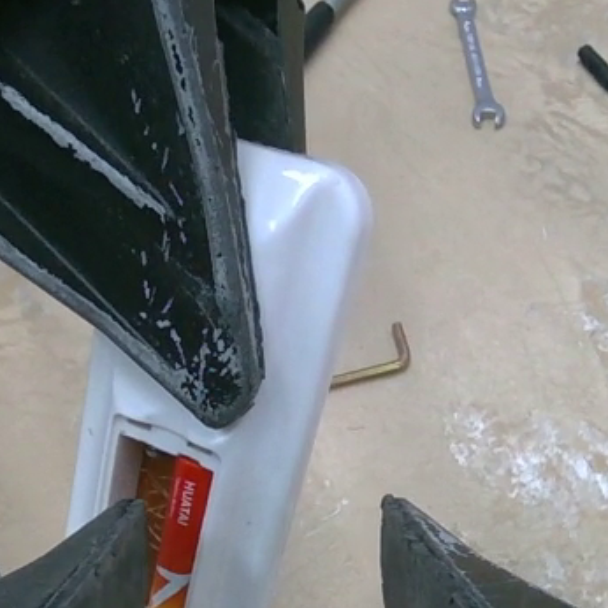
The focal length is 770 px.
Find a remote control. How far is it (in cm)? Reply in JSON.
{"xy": [296, 285], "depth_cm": 13.2}
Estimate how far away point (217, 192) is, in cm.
12.1
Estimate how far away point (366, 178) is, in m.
0.372
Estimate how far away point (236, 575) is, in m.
0.151
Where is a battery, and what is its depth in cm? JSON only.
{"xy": [178, 529], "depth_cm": 15.4}
